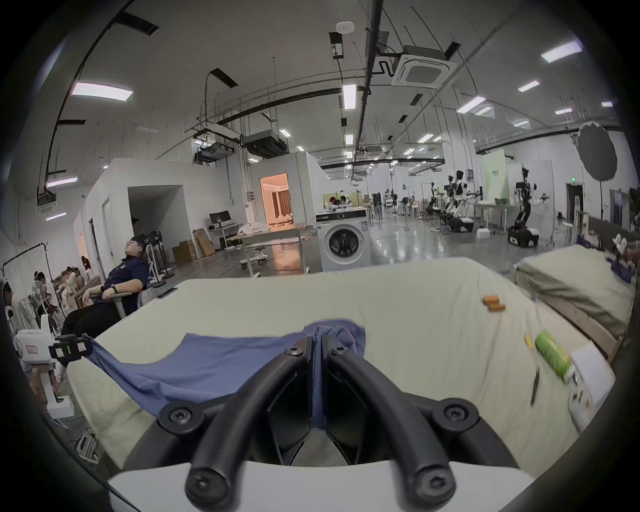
Please tell me the depth of the point at <211, 187> as seen from the camera.
Options: 8.52 m | 5.75 m
-> 5.75 m
what depth is the point at <255, 339> at
Options: 1.00 m | 0.55 m
-> 0.55 m
From where this photo was taken, how far away is the point at <423, 300>?
Options: 1.34 m | 0.63 m
-> 0.63 m
Distance between the point at <398, 163> and the point at <449, 196> please
Options: 5.45 m | 3.60 m | 8.25 m
-> 3.60 m
which of the point at <449, 196> and the point at <398, 163> does the camera see from farther away
Options: the point at <398, 163> | the point at <449, 196>
-> the point at <398, 163>
Now find how far the point at <255, 339> is from the point at <423, 300>.
Options: 1.26 m | 0.60 m
-> 0.60 m
